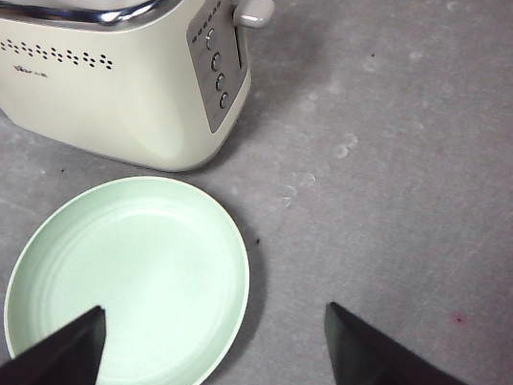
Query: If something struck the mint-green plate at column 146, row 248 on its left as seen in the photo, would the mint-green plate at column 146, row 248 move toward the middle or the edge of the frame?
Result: the middle
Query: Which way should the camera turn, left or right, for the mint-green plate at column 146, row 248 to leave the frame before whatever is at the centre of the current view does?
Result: right
